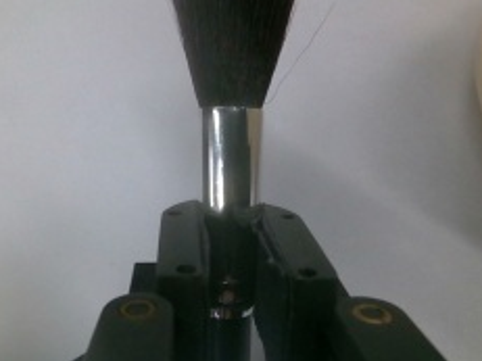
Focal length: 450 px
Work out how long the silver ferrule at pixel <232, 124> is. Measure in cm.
1.8 centimeters.
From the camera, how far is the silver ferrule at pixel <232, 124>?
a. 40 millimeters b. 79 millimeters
b. 79 millimeters
